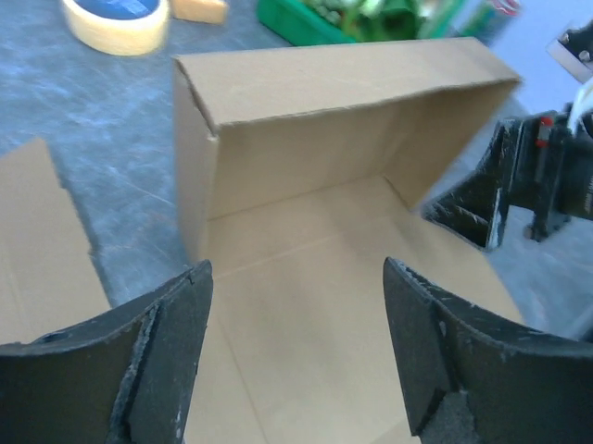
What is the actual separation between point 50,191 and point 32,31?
220 millimetres

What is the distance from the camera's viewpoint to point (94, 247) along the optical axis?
309 mm

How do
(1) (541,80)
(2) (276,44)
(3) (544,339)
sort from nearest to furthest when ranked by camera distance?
(3) (544,339) → (2) (276,44) → (1) (541,80)

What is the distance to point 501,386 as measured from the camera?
0.204ft

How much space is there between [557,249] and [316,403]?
0.40 m

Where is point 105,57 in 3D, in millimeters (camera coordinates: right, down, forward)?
(-221, -185, 403)

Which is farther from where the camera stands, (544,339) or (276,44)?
(276,44)

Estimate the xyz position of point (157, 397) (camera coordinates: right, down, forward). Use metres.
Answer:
(-0.037, 0.045, 0.092)

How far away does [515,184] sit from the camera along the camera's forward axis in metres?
0.25

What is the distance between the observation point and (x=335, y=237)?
38.8 centimetres

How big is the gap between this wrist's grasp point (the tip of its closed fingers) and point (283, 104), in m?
0.10

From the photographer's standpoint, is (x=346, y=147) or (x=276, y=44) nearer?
(x=346, y=147)

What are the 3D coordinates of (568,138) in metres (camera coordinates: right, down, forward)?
(0.175, -0.056, 0.236)

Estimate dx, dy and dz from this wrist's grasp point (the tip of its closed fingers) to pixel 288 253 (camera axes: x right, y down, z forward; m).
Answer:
(-0.011, 0.011, 0.212)

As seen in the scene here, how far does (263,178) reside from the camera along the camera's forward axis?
0.33m

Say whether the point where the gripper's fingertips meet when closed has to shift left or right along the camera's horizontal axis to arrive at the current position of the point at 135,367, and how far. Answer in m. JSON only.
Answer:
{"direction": "left", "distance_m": 0.035}

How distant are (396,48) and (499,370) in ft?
0.83

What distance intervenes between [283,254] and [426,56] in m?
0.21

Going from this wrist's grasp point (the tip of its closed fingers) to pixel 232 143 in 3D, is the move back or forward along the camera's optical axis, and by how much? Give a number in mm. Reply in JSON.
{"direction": "forward", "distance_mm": 123}

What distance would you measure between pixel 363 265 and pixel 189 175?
217mm

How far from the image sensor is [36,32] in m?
0.39

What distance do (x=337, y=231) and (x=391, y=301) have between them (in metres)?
0.26

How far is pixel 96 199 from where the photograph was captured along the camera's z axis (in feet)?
1.07

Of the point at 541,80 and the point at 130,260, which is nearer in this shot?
the point at 130,260

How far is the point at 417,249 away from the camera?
1.363 feet

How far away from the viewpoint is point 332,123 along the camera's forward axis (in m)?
0.31

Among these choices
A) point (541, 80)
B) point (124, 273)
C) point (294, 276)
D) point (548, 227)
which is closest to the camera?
point (548, 227)
